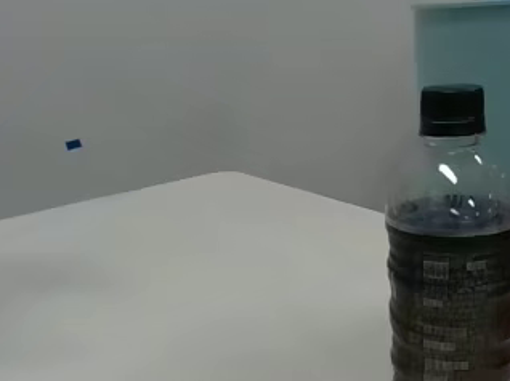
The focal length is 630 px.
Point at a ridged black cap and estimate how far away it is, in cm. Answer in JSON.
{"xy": [438, 109], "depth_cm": 29.1}
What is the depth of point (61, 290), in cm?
56.8
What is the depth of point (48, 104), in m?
1.271
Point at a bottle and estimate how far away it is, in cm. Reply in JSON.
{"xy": [454, 269], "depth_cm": 29.7}
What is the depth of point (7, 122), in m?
1.230
